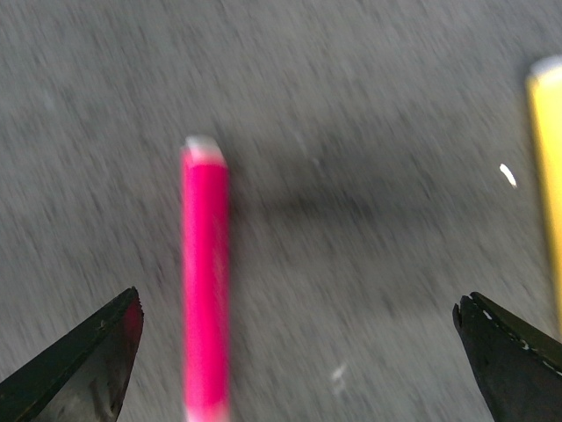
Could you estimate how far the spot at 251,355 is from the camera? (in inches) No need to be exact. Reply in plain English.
The camera sees the spot at 251,355 at a depth of 6 in.
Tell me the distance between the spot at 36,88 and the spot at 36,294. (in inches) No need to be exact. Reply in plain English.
Straight-line distance, the spot at 36,88 to the spot at 36,294: 4 in.
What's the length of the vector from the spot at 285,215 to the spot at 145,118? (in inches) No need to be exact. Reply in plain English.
The vector from the spot at 285,215 to the spot at 145,118 has a length of 3 in.
